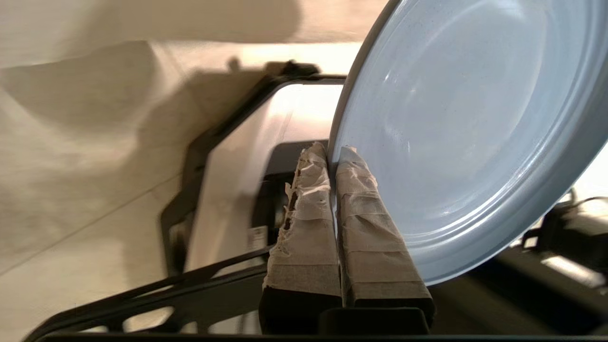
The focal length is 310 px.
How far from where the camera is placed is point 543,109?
0.632 feet

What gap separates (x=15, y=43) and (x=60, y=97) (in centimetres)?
9.2

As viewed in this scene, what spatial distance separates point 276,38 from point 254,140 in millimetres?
309

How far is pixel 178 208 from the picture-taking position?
47.8 cm

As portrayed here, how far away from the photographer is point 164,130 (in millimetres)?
632

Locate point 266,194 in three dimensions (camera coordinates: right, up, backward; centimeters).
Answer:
(-6.8, -3.8, -54.9)

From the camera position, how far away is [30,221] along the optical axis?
594 mm

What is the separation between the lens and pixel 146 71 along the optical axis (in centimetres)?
57.9

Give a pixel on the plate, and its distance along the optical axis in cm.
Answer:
(465, 119), 18.1 cm

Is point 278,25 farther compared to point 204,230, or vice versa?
point 278,25

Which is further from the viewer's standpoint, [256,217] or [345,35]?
[345,35]

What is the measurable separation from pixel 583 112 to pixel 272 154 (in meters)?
0.367

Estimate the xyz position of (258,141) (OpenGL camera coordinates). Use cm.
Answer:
(-6.9, 4.7, -46.2)

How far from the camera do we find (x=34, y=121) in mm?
537

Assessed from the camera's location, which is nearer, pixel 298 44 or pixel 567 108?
pixel 567 108

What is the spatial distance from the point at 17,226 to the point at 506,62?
80.2cm

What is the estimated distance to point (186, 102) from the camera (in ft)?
2.063

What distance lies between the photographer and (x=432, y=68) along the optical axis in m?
0.156
